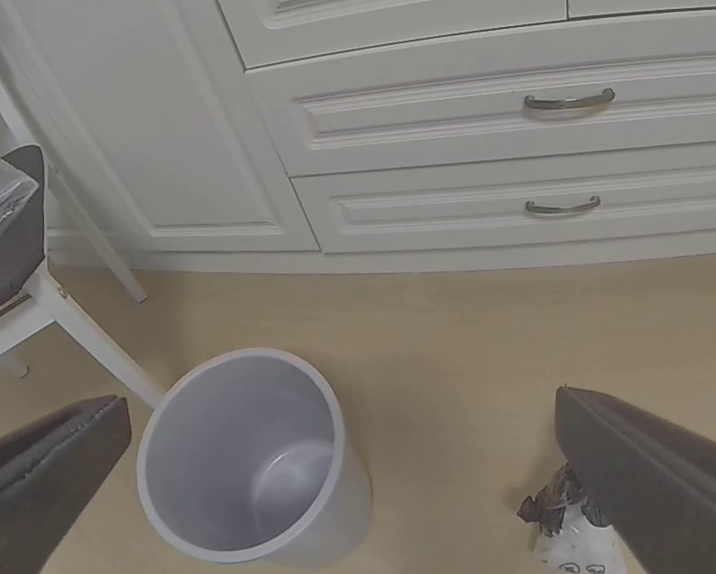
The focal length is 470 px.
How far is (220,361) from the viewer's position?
0.539 m

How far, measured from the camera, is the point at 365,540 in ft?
1.994

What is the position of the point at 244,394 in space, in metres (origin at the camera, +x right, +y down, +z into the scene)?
(-0.138, 0.137, 0.584)

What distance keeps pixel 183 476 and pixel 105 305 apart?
60.9 cm

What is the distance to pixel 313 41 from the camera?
1.639ft

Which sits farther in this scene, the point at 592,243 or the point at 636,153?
the point at 592,243

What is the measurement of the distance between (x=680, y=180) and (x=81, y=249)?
1.190 meters

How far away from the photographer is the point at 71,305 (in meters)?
0.495

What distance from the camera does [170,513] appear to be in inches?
18.48

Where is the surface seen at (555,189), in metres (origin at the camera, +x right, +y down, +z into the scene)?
(0.282, -0.128, 0.631)

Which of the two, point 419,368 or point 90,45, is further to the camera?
point 419,368

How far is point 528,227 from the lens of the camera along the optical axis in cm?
70.4

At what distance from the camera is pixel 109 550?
65.4 centimetres

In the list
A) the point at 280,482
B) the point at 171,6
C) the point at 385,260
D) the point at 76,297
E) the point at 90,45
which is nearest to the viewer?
the point at 171,6

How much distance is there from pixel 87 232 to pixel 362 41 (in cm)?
65.2

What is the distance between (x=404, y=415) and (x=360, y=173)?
36.0 centimetres

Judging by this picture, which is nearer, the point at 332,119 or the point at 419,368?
the point at 332,119

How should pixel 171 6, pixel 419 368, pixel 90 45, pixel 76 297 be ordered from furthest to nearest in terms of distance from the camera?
1. pixel 76 297
2. pixel 419 368
3. pixel 90 45
4. pixel 171 6

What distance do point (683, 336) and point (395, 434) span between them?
45.5 centimetres

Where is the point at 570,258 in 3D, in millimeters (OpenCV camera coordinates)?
(355, -37, 754)

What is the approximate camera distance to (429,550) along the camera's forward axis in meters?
0.583

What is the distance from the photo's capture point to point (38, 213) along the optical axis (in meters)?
0.490

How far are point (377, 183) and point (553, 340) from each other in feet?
1.191
